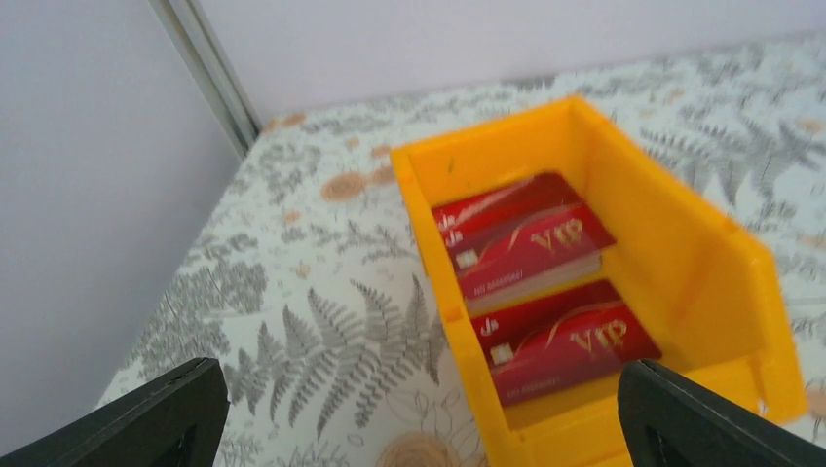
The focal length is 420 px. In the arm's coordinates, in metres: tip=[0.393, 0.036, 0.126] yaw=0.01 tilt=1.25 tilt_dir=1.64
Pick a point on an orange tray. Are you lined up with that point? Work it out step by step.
Orange tray: pixel (687, 265)
Going straight down, the gripper lands: below the image
Gap right in the image ≈ 0.107 m
Gap up in the image ≈ 0.080 m
Image right, in the arm's axes = (cos(yaw), sin(yaw)) = (cos(0.01), sin(0.01)) = (1.000, 0.010)
Image up, in the arm's axes = (-sin(yaw), cos(yaw)) = (-0.010, 1.000)
Move = gap right * image right + gap up * image up = 0.107 * (1.000, 0.010) + 0.080 * (-0.010, 1.000) = (0.106, 0.081) m
Goal = tip + move = (0.393, 0.036) + (0.106, 0.081) = (0.499, 0.117) m
Distance to move = sqrt(0.106^2 + 0.081^2) = 0.133 m
Lined up (within 0.02 m)? 0.133 >= 0.02, so no
